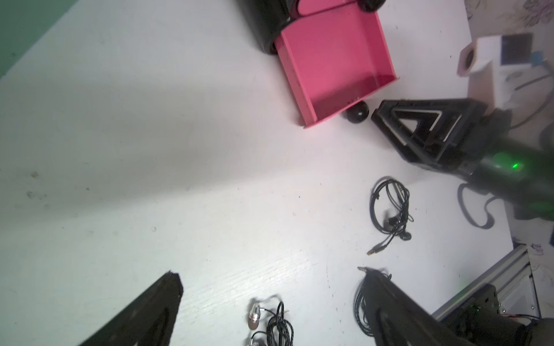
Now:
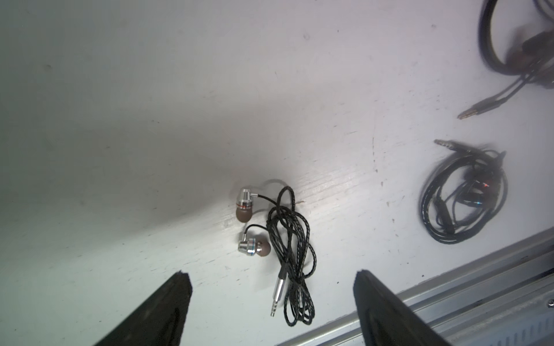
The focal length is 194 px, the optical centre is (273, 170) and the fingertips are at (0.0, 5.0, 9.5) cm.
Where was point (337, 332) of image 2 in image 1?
out of view
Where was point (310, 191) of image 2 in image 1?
[292, 302]
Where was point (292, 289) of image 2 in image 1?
out of view
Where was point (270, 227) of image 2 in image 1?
[269, 331]
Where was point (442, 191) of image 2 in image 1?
[365, 299]
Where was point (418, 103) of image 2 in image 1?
[347, 246]
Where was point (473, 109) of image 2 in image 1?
[373, 250]
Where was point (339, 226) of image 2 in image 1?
[309, 327]
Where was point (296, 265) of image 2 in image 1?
out of view
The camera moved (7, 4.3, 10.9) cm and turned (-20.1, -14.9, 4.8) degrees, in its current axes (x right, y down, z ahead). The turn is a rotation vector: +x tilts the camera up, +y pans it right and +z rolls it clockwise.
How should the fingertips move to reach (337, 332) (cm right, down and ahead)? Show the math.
Same point in image 1: out of view, so can't triangulate
Depth ~ 18.3 cm
Right of the camera ~ 6.0 cm
Down from the camera ~ 14.3 cm
From the fingertips = (right, down, depth) - fingertips = (6.0, 14.3, 18.3) - (0.0, 5.0, 9.5) = (6.0, 9.3, 8.8) cm
Between the fingers? no
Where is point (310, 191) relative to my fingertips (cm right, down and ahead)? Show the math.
Same point in image 1: (292, 302)
Lens distortion: small
With the camera's turn undone = (292, 302) rotated by (20.1, 14.9, -4.8) degrees = (346, 220)
Shift in x = 346 - 310 = 36 px
Pixels from centre = 346 - 273 = 73 px
Depth = (focal length * move right - pixels from centre * move ahead) / shift = (194 * 7 - 73 * 10.9) / 36 = (1358 - 795.7) / 36 = 562.3 / 36 = 15.6 cm
Right of the camera = (x - centre x) * depth / focal length = (310 - 273) * 15.6 / 194 = 3.0 cm
Down from the camera = (y - centre y) * depth / focal length = (191 - 170) * 15.6 / 194 = 1.7 cm
From the fingertips = (right, down, depth) - fingertips = (3.0, 1.7, 15.6) - (0.0, 5.0, 9.5) = (3.0, -3.3, 6.1) cm
Between the fingers? no
